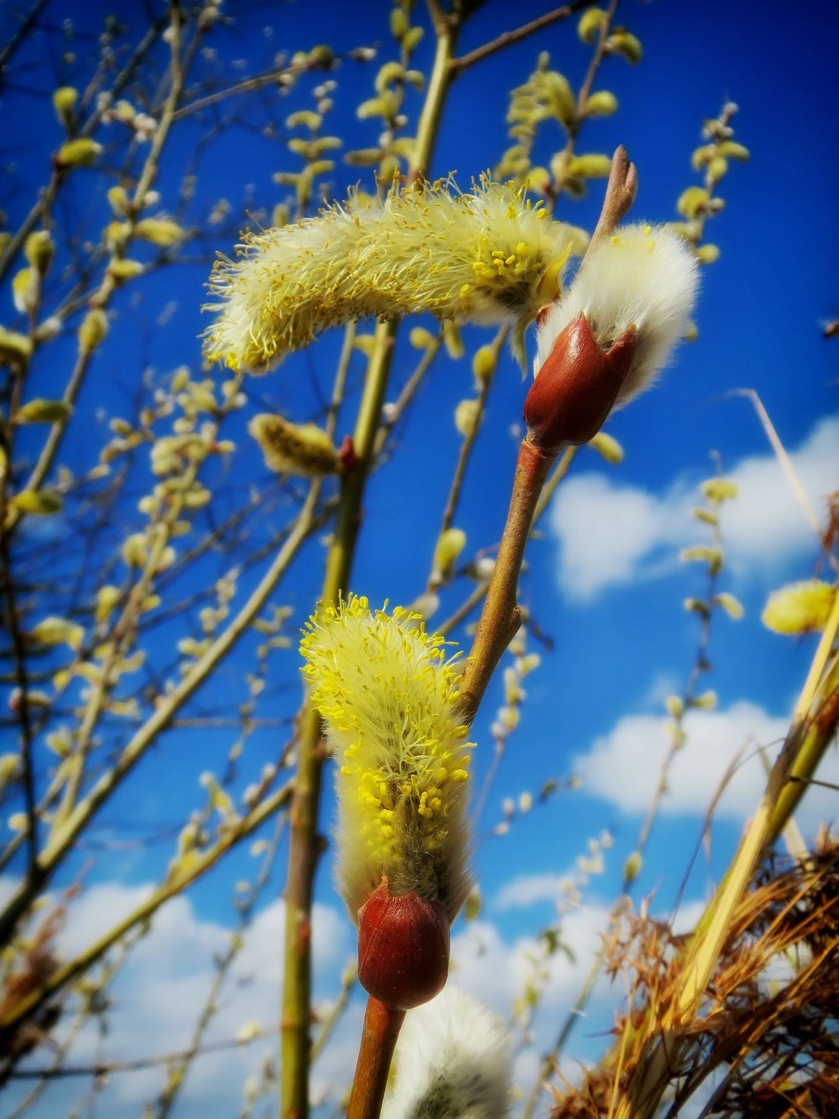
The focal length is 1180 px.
From the lens, the reddish-brown bud casing near (576, 387) is about 0.09 m away.
The true length of the yellow willow catkin near (386, 266), not its pixel size, is 0.03 m.
The distance between the lens and the fluffy white catkin near (630, 300) is 0.10 m.
Side to side, the width of the fluffy white catkin near (630, 300) is about 0.01 m.
In reality, the yellow willow catkin near (386, 266) is 0.01 m wide.
